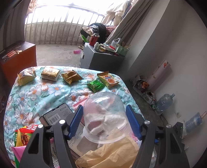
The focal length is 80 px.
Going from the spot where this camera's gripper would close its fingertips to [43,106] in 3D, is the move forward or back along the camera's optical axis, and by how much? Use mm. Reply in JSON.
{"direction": "forward", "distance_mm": 55}

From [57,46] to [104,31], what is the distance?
1.134m

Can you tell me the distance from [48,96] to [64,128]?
0.208 meters

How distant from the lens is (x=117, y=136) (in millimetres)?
93

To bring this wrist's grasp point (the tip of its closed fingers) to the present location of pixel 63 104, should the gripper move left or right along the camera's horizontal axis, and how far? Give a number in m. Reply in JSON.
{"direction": "left", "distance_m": 0.095}

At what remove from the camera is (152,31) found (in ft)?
2.583

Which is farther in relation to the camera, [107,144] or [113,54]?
[113,54]

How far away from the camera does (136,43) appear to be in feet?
3.503

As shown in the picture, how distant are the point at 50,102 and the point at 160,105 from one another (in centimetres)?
154.4

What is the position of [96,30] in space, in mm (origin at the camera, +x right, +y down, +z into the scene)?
(-121, -931, 1082)

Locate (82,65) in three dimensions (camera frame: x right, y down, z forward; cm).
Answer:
(-32.7, -32.3, 115.1)

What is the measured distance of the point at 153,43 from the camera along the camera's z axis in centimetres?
97.8

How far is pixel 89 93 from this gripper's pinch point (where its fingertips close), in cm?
18.4

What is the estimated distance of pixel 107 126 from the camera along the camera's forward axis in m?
0.094

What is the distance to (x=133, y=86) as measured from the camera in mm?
1382

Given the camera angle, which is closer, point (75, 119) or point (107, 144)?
point (75, 119)

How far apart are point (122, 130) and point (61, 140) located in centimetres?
8.1

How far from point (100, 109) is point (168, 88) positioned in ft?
5.442

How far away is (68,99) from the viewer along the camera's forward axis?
9.74 inches

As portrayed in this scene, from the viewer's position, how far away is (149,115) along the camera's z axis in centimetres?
109.3

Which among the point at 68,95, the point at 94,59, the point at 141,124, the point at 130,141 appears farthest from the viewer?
the point at 94,59

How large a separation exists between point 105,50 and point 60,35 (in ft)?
4.604

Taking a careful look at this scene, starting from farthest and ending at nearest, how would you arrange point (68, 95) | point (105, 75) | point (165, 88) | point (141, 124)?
point (165, 88), point (105, 75), point (68, 95), point (141, 124)

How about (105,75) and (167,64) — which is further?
(167,64)

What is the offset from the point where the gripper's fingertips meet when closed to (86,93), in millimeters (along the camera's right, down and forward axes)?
(-66, -10, 170)

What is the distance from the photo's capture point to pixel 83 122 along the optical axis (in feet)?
0.593

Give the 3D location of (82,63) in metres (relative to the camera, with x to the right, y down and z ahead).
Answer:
(-0.321, -0.361, 1.140)
